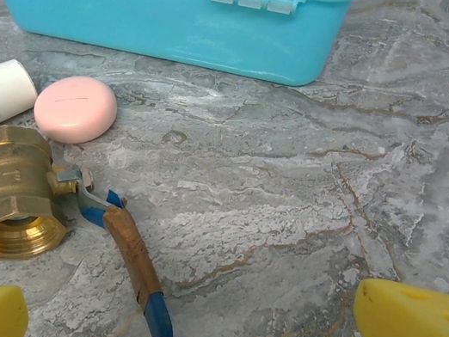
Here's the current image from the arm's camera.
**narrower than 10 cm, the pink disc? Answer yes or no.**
yes

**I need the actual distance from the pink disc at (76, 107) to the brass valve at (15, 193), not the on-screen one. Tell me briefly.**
Somewhere around 7.0 cm.

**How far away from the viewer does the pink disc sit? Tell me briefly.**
Roughly 19.6 cm.

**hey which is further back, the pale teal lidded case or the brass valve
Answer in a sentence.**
The pale teal lidded case lies farther out.

